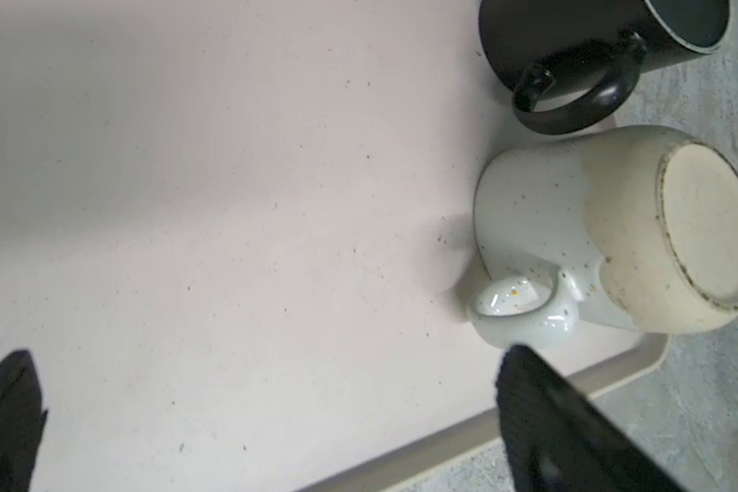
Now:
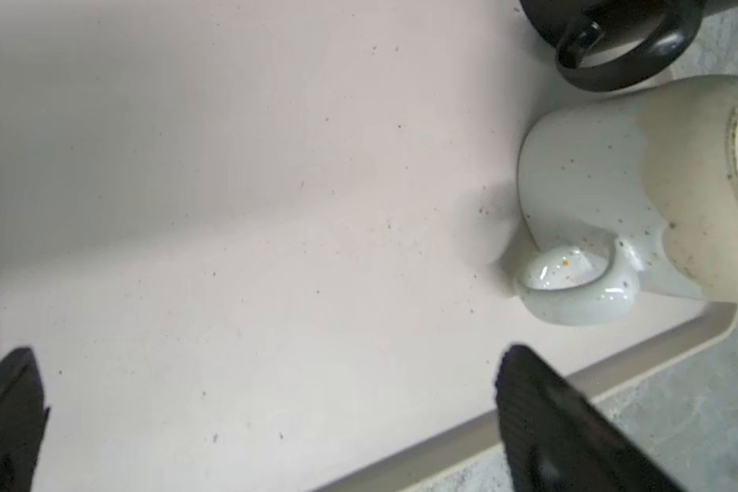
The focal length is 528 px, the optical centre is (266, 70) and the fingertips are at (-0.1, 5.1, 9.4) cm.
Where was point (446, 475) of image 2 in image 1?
[397, 490]
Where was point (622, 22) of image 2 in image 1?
[571, 72]
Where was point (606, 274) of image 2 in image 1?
[550, 303]
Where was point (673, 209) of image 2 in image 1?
[609, 244]
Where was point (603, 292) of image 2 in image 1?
[546, 319]
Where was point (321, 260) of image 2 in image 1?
[290, 279]
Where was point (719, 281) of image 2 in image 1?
[647, 312]
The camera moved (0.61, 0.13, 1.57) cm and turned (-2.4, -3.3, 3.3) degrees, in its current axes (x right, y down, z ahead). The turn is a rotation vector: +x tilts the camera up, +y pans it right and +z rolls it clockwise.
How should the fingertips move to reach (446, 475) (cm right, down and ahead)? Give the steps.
In image 1: (397, 490)
Lens distortion: small, but non-square pixels can throw off triangulation
Depth by eye ≈ 21.9 cm
Right of the camera ≈ 7.5 cm
Down from the camera ≈ 15.7 cm
Offset = (right, down, depth) − fingertips = (7.5, 15.7, 21.9) − (-0.1, 5.1, 9.4) = (7.6, 10.6, 12.5) cm
If I closed now, would that point be between the fingertips? no
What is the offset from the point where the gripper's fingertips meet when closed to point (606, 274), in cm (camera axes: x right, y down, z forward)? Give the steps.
In image 1: (550, 303)
Lens distortion: small
Corrected for the turn = (550, 303) rotated by (2.4, 3.3, -3.3) degrees = (598, 267)
Shift in x = 598 − 606 = -8 px, too small to triangulate
Depth by eye ≈ 21.3 cm
Right of the camera ≈ 13.8 cm
Down from the camera ≈ 7.7 cm
Offset = (right, down, depth) − fingertips = (13.8, 7.7, 21.3) − (-0.1, 5.1, 9.4) = (13.9, 2.6, 11.9) cm
If I closed now, would that point be between the fingertips? no
